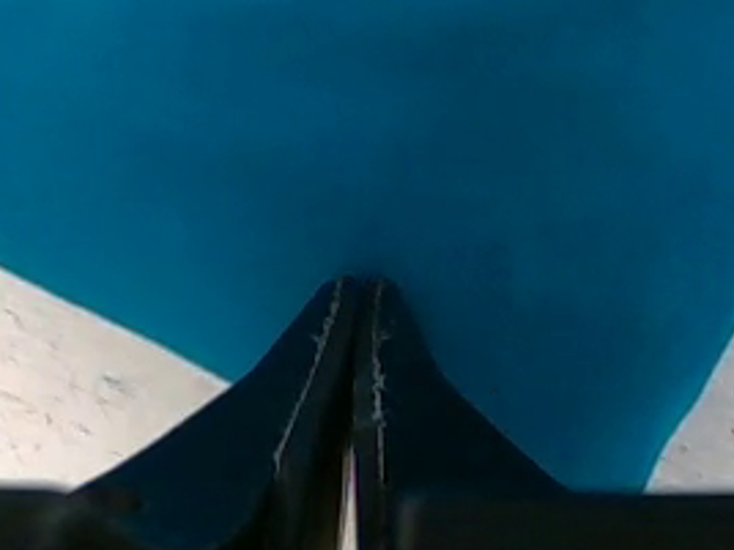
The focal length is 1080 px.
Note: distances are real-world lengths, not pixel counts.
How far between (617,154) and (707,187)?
0.043 ft

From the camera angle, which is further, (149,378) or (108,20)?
(149,378)

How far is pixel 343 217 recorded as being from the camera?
16.1 cm

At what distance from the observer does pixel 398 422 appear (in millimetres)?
95

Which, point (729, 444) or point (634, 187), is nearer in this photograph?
point (634, 187)

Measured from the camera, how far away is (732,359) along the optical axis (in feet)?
0.533

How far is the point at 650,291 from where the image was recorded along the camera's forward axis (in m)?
0.153

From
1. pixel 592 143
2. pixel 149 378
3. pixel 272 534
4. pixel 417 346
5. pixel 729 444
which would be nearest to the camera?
pixel 272 534

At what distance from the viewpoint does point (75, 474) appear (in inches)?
8.37

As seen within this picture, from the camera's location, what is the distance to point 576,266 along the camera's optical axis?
0.154 meters

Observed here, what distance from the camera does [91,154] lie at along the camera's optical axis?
6.65 inches

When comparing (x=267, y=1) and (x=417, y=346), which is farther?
(x=267, y=1)

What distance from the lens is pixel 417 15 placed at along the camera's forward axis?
146 millimetres

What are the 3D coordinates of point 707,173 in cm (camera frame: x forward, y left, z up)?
(14.5, -4.7, 1.4)

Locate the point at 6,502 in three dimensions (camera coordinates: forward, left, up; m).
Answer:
(0.034, 0.011, -0.007)

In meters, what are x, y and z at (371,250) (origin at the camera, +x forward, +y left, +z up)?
(0.162, -0.001, 0.004)

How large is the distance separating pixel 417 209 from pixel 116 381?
75 millimetres

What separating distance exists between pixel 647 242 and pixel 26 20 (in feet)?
0.324

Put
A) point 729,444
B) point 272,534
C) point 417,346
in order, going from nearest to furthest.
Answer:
point 272,534
point 417,346
point 729,444

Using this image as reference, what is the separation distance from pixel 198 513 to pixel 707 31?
0.096m

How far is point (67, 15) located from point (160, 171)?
0.090 feet

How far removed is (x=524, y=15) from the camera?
0.465 feet

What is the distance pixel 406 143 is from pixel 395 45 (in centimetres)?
1.4
